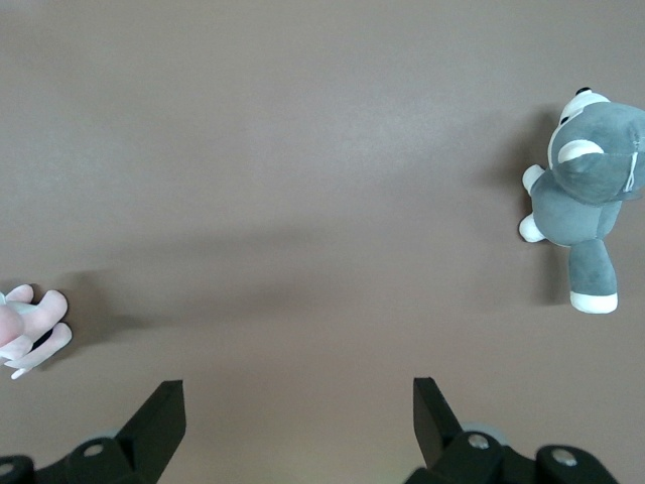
[request] Should the end effector go left or right so it's aligned with the husky?
[reply] right
[request] In the direction the gripper is pointing, how far off is the husky in metres? A rough figure will do. Leave out the unit.
[reply] 0.29
